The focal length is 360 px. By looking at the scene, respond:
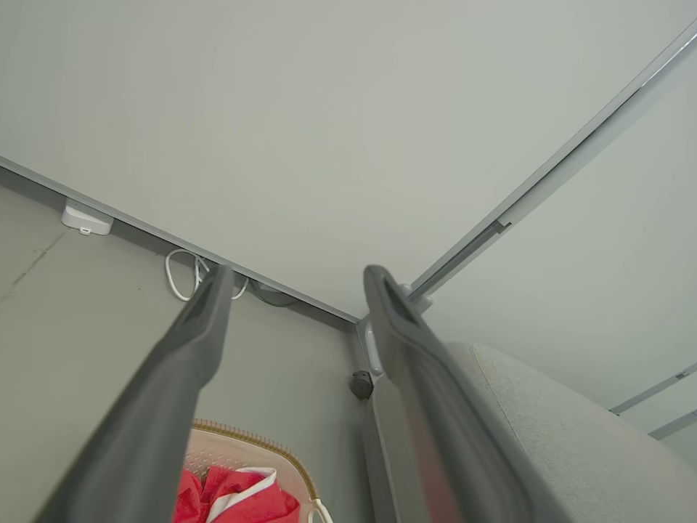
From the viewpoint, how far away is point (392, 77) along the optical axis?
1.959 feet

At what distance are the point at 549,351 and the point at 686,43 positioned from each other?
857 millimetres

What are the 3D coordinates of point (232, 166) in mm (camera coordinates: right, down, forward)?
(-218, -179, 645)

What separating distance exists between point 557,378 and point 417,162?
99.1 centimetres

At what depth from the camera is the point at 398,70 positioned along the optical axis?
59.3 centimetres

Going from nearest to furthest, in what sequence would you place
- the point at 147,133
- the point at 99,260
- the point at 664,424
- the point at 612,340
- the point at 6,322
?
the point at 6,322, the point at 147,133, the point at 99,260, the point at 612,340, the point at 664,424

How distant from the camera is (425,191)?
2.452 feet

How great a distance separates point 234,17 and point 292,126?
0.187m

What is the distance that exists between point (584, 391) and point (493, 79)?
1.218m

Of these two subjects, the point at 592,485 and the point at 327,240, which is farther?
the point at 327,240

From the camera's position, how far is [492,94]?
64.5 cm

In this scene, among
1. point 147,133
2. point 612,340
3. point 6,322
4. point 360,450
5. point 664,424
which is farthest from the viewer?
point 664,424

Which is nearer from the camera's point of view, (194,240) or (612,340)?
(194,240)

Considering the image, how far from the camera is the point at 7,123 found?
20.75 inches

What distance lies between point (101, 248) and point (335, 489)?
65.4 centimetres

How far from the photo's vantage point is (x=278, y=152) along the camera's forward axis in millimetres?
644

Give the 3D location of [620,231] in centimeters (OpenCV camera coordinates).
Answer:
(64.2, -7.2, 88.4)

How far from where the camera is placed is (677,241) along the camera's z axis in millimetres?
929

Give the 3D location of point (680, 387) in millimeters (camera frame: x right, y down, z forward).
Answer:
(1152, 437, 1297)

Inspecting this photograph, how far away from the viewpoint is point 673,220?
2.893 feet

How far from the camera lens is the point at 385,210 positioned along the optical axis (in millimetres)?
762

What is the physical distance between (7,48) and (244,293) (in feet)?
2.065

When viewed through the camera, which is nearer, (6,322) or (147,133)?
(6,322)
